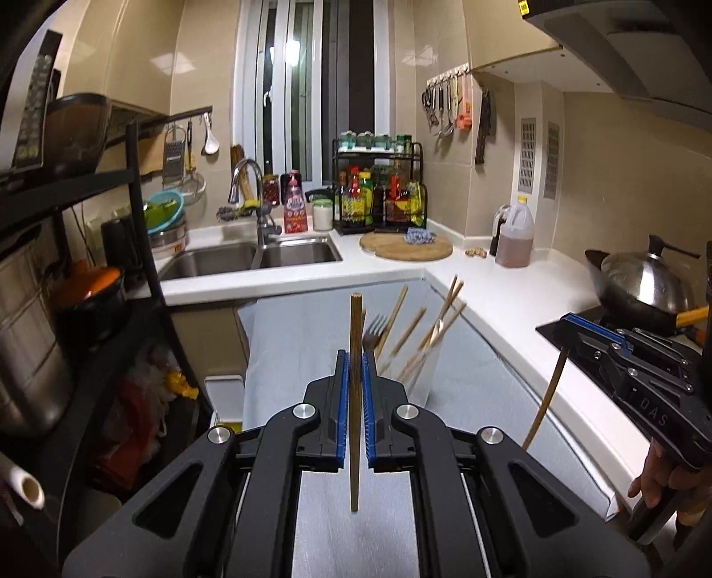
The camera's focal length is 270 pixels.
<question>Checking: how far is the white L-shaped counter at 489,284 from the grey table at 302,337, in centimeters? Use a full sentence.</question>
<answer>The estimated distance from the grey table at 302,337 to the white L-shaped counter at 489,284 is 53.3 cm.</answer>
<question>Pick the farther one: the oil jug at 513,235 or the round cutting board at 405,247. Use a full sentence.</question>
<answer>Of the pair the oil jug at 513,235 and the round cutting board at 405,247, the one farther out is the round cutting board.</answer>
<question>how far is the round cutting board at 405,247 from the oil jug at 513,235 in real life
Give it in centimeters. Use a full sentence.</question>
<answer>As the crow flies, the oil jug at 513,235 to the round cutting board at 405,247 is 38.7 cm.</answer>
<question>What distance is the grey table at 302,337 from the camera at, in centimeters? Use a full sentence.</question>
<answer>The distance between the lens and the grey table at 302,337 is 59.6 cm.</answer>
<question>From the camera, how far is the white L-shaped counter at 489,284, in centimeters? Use a full sentence.</question>
<answer>The distance between the lens and the white L-shaped counter at 489,284 is 72.4 cm.</answer>
<question>Give the 3D distance separating the spot at pixel 170,119 and the spot at pixel 464,420. Give it in centimeters. Use a full sentence.</question>
<answer>The real-world distance between the spot at pixel 170,119 and the spot at pixel 464,420 is approximately 151.5 cm.</answer>
<question>What's the distance from my viewpoint to the spot at pixel 156,213, in centimeters? Use a full sentence.</question>
<answer>From the viewpoint of this photo, the spot at pixel 156,213 is 83.6 cm away.</answer>
